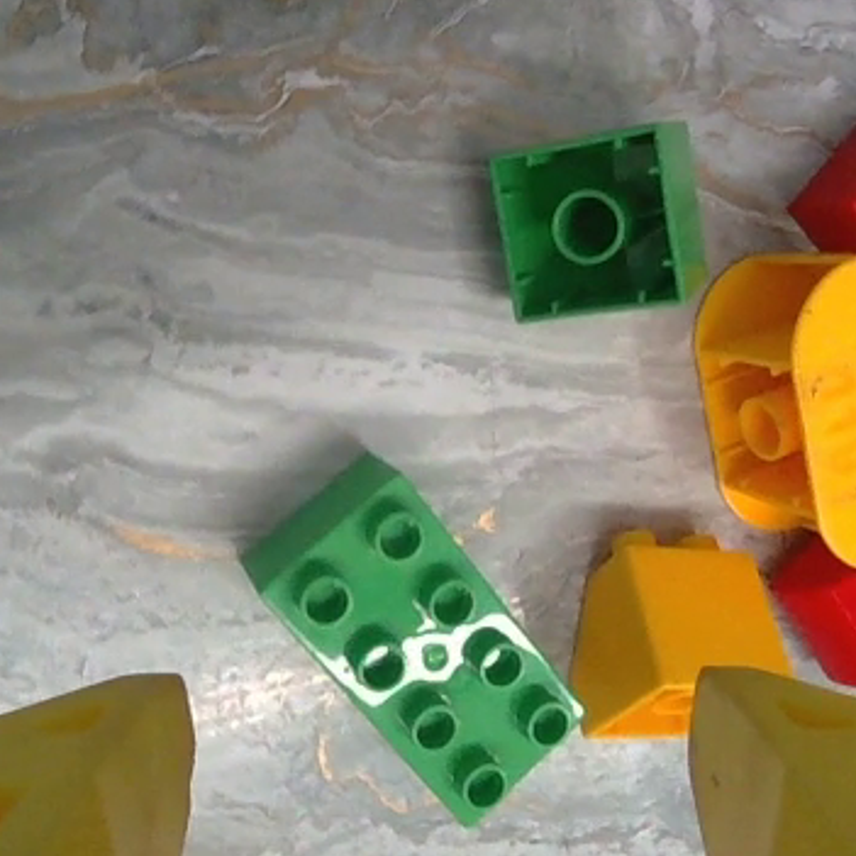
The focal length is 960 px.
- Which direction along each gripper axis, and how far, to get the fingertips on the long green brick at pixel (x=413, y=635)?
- left by 0.4 cm, down by 4.3 cm, forward by 6.2 cm
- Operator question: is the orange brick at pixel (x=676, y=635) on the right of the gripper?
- yes
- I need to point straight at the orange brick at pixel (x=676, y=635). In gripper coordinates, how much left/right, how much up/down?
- right by 4.6 cm, down by 5.3 cm
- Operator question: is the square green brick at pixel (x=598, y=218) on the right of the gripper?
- yes
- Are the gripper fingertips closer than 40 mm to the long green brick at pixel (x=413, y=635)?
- no
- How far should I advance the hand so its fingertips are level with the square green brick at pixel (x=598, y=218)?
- 10.0 cm
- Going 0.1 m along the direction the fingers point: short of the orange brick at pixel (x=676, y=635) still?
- no
